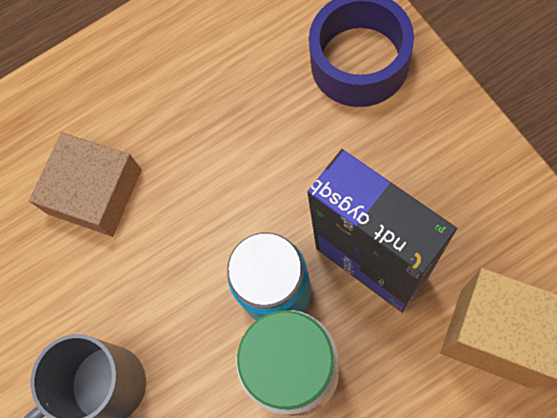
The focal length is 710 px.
| the mug at [82, 385] to the spot at pixel [507, 316] straight line | 36.3 centimeters |
| closer one (the box at [376, 229], the mug at [82, 385]) | The box |
| measured depth of the spot at pixel [515, 368] | 52.7 centimeters |
| the spot at pixel [507, 316] z distance from camera | 51.8 centimeters |
| the spot at pixel [422, 307]-the spot at pixel [405, 218] closer to camera | The spot at pixel [405, 218] |
